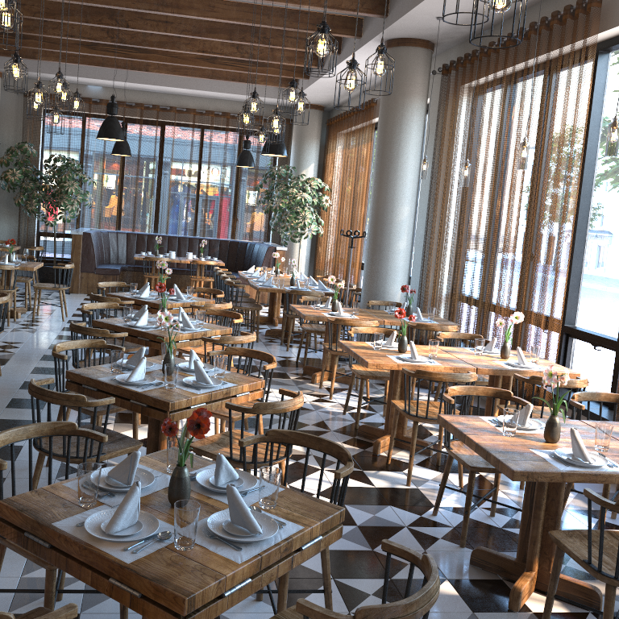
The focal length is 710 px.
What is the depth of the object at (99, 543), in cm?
224.3
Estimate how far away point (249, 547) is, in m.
2.236
